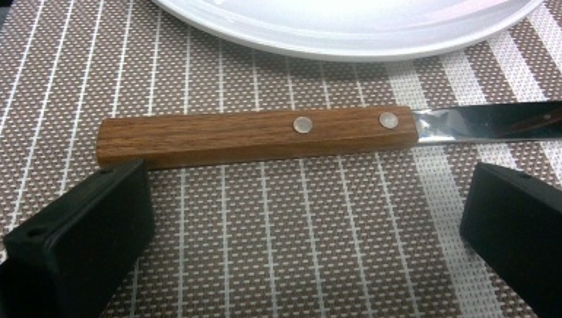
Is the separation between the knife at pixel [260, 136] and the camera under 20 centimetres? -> yes
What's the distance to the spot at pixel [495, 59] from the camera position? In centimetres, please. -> 12.5 centimetres
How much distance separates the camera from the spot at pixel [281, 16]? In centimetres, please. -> 12.4 centimetres
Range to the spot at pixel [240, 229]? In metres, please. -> 0.094 metres
